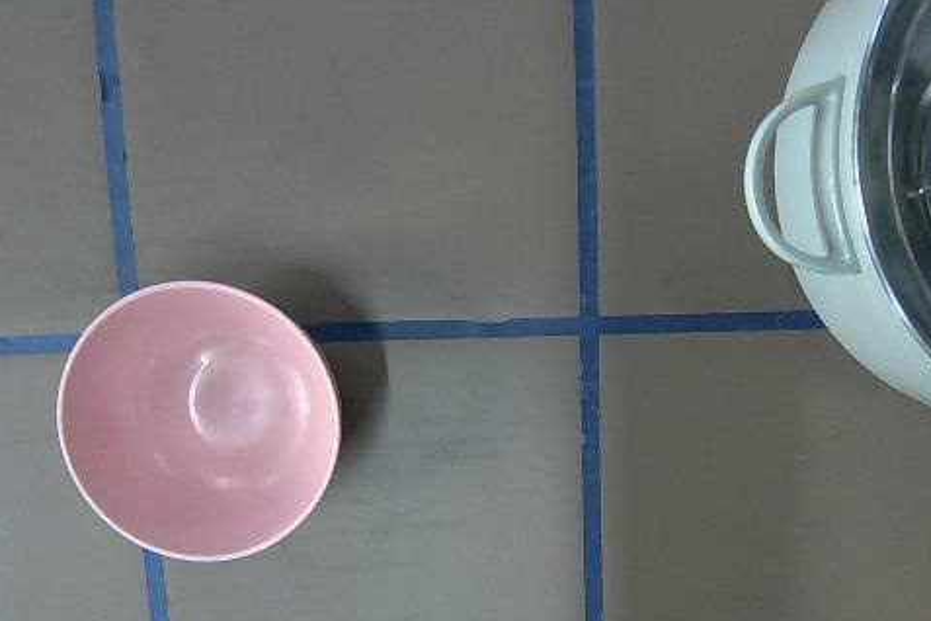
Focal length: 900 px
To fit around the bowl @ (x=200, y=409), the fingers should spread 13 centimetres.
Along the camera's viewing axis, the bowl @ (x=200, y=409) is 47 centimetres out.
